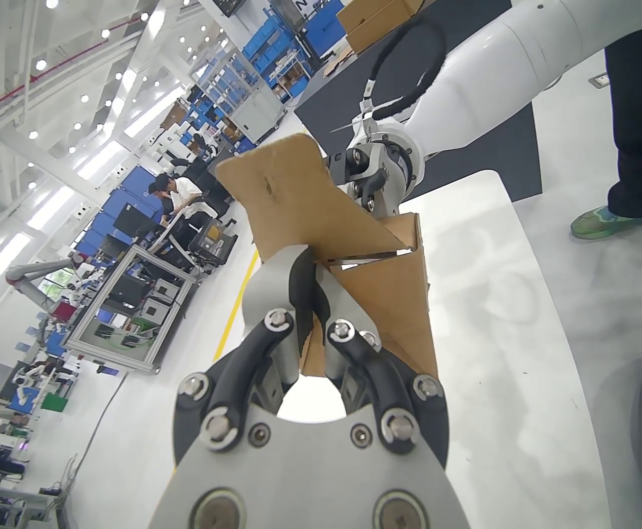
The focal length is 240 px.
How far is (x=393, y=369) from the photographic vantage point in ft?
0.234

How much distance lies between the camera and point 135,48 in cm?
471.9

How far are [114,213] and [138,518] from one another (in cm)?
479.2

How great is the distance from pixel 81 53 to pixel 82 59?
137 millimetres

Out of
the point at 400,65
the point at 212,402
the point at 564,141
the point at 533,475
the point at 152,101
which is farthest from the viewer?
the point at 152,101

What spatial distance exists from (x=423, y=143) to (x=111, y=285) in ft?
10.228

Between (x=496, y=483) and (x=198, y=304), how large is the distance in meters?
2.891

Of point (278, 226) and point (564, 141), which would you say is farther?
point (564, 141)

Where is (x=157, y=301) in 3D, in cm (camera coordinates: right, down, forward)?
(-173.3, 38.9, 262.3)

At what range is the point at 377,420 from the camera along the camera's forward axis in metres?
0.060

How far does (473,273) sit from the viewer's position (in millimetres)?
391

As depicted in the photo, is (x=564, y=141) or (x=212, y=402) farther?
(x=564, y=141)

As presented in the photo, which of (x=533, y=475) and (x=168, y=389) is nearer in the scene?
(x=533, y=475)

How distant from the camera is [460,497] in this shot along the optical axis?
0.261 metres

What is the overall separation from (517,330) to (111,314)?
3.706 meters

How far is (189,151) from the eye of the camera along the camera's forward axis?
391.1 cm

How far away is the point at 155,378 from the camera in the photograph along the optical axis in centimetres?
242.4

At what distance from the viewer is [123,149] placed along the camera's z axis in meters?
5.494

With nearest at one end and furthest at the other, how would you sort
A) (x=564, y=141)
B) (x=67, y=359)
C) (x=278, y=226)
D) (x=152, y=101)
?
(x=278, y=226) → (x=564, y=141) → (x=67, y=359) → (x=152, y=101)

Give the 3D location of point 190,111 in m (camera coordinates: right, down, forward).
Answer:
(-2.605, -3.300, 4.933)

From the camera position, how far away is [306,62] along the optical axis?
189.57 inches

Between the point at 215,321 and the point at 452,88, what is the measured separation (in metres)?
2.393

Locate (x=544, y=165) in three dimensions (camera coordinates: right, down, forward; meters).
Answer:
(1.099, -0.484, 1.059)
